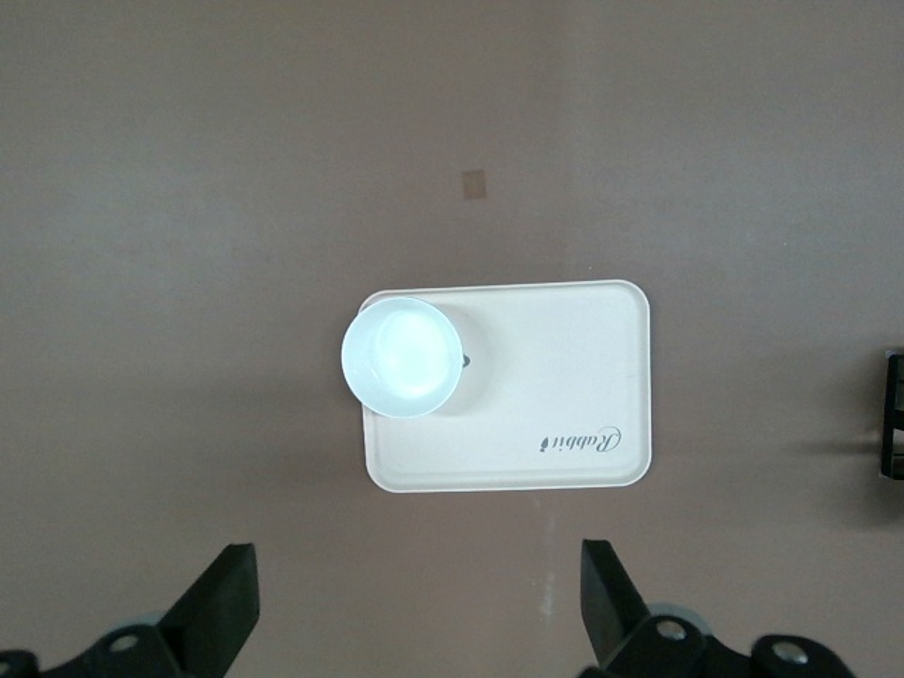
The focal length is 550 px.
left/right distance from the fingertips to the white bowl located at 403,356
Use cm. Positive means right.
-4.6
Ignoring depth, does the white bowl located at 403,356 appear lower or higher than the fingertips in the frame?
higher
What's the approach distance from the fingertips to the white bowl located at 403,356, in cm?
41.2
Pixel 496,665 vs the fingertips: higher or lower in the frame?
lower
